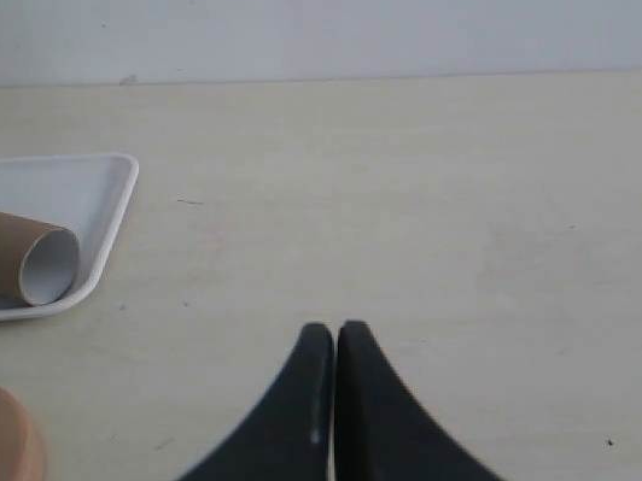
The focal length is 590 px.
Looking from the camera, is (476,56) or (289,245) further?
(476,56)

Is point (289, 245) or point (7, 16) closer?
point (289, 245)

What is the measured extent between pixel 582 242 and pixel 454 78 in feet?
0.981

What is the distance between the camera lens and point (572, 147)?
1.709ft

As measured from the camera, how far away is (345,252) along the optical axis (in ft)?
1.378

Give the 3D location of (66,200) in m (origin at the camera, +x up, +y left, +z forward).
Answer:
(0.032, 0.202, 0.483)

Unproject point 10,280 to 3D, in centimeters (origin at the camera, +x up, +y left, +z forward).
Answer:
(-2.3, 18.6, 36.7)

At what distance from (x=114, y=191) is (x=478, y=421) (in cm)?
33.5

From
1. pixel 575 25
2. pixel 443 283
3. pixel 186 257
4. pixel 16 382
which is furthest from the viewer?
pixel 575 25

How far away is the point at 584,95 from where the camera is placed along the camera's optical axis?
60.1 cm

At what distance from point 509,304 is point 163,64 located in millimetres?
467

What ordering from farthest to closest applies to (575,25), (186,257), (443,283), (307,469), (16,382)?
(575,25)
(186,257)
(443,283)
(16,382)
(307,469)

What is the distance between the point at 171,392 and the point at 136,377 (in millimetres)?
24

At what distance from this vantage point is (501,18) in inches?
24.10

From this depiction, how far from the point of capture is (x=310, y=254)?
1.376 ft

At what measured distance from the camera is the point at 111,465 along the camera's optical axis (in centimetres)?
30.1

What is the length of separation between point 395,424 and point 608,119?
0.564 meters

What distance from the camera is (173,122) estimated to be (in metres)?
0.593

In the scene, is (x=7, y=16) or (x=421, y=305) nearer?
(x=421, y=305)

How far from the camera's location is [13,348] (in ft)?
1.200

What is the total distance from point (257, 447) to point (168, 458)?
25.1 cm

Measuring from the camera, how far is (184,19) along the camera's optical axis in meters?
0.620

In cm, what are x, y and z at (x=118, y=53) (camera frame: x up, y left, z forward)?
(20.3, 21.9, 64.6)
